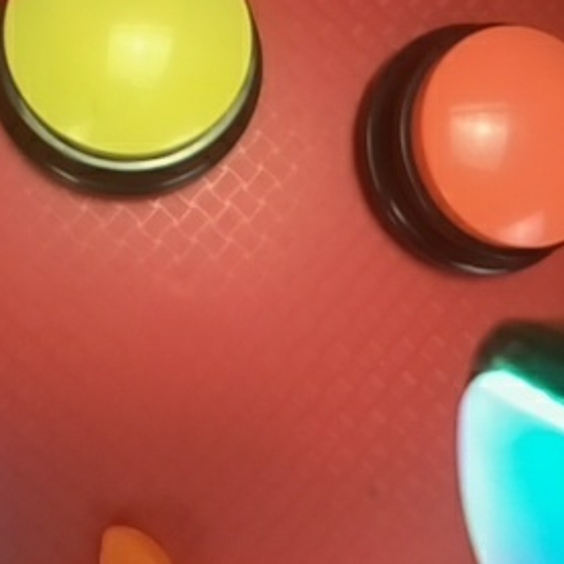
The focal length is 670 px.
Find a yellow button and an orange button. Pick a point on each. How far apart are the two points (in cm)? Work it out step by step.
Yellow button: at (125, 31), depth ≈ 18.3 cm
Orange button: at (514, 119), depth ≈ 20.2 cm
Difference across the image ≈ 11.7 cm
Depth difference = 20.2 - 18.3 = 1.9 cm
Straight-line distance = sqrt(difference across the image^2 + depth difference^2) = sqrt(11.7^2 + 1.9^2) = 11.9 cm
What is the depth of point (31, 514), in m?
0.200
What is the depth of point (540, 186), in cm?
20.1
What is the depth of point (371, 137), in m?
0.222
